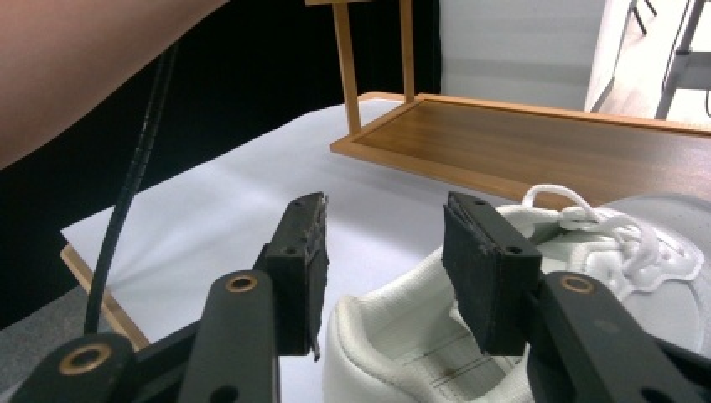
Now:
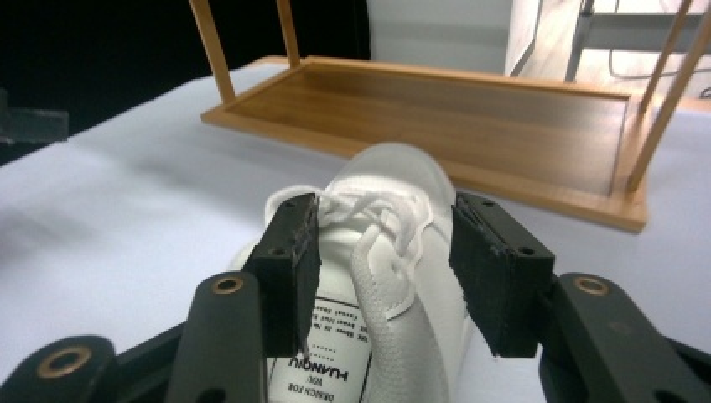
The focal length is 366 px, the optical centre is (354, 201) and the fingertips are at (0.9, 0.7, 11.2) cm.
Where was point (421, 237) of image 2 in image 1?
[664, 282]
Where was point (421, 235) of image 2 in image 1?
[666, 281]
